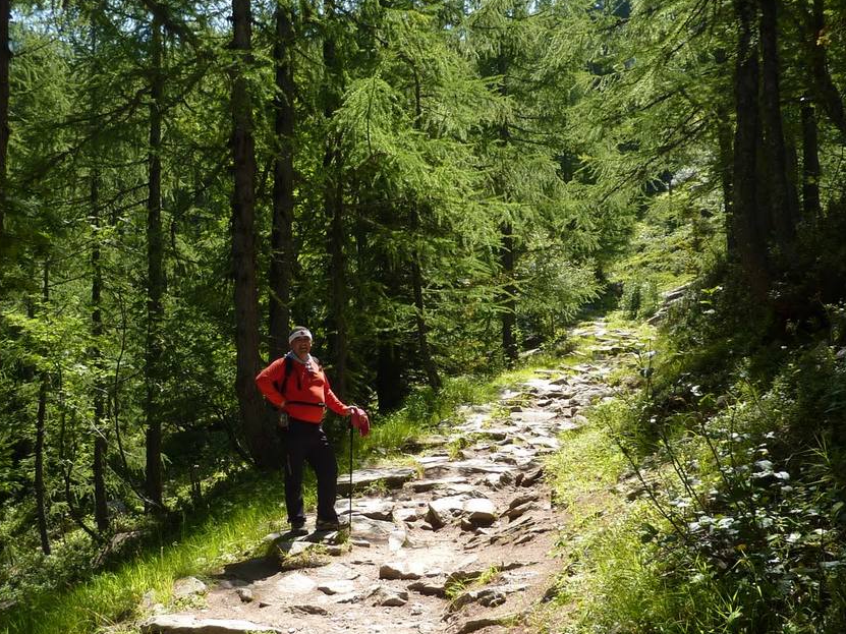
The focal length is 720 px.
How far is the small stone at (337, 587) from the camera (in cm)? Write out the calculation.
Edge pixels: (317, 589), (353, 584)
Actual span ≈ 34.3 cm
Span in the image = √((353 - 317)² + (589 - 584)²) = 36 px
Distance from the camera = focal length × actual span / span in the image = 720 × 34.3 / 36 = 686.0 cm
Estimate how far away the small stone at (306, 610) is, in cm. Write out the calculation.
Edge pixels: (289, 608), (327, 610)
Actual span ≈ 33.4 cm
Span in the image = √((327 - 289)² + (610 - 608)²) = 38 px
Distance from the camera = focal length × actual span / span in the image = 720 × 33.4 / 38 = 632.8 cm
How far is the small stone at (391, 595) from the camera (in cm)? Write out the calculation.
Edge pixels: (370, 595), (408, 600)
Actual span ≈ 34.6 cm
Span in the image = √((408 - 370)² + (600 - 595)²) = 38 px
Distance from the camera = focal length × actual span / span in the image = 720 × 34.6 / 38 = 655.6 cm
